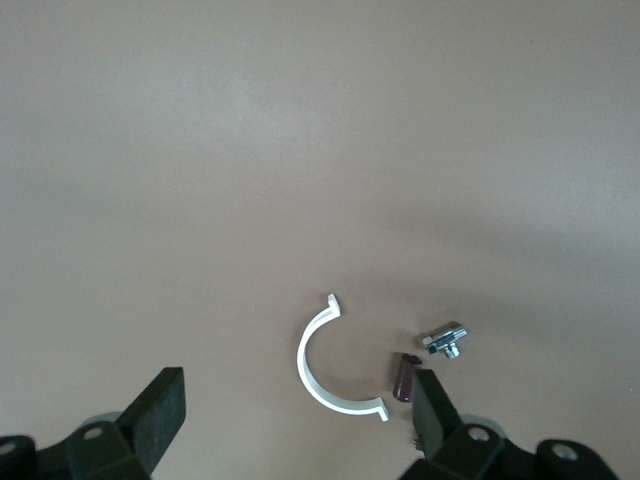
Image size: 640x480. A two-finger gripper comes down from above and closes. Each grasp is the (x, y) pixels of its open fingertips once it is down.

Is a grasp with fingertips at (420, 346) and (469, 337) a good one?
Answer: Yes

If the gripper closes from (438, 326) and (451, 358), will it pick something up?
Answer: Yes

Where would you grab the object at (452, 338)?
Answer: [[439, 323], [454, 359]]

